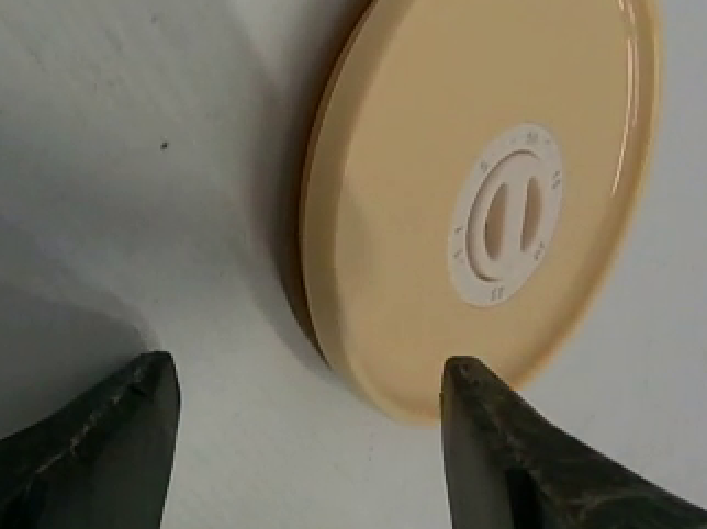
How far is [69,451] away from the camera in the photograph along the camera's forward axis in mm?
96

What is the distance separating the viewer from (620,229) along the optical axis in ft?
0.757

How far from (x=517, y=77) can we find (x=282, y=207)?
0.059m

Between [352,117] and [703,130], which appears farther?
[703,130]

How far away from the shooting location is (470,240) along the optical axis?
0.190 metres

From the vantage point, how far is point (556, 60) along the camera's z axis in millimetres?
188

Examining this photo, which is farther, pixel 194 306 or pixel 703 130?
pixel 703 130

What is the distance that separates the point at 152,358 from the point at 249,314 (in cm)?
2.9

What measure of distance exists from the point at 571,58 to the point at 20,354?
0.131m

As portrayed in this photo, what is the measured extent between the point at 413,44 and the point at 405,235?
3.8 centimetres

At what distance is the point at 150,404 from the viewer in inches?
5.14

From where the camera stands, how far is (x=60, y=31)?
118 millimetres

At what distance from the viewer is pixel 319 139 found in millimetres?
149

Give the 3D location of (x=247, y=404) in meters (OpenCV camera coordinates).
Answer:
(-0.021, 0.028, 0.171)

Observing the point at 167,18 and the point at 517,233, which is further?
the point at 517,233

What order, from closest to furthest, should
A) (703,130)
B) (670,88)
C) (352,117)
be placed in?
(352,117)
(670,88)
(703,130)

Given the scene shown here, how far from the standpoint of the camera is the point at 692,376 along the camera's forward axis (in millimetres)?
379

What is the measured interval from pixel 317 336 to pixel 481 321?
5.2cm

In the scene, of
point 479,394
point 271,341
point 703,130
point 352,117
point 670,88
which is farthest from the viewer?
point 703,130

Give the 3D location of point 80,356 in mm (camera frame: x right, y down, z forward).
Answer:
(-44, 15, 137)

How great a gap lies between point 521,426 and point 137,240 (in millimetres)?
68

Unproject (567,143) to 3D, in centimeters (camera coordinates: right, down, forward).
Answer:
(5.0, -2.8, 20.5)

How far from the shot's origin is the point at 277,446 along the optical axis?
7.20 inches
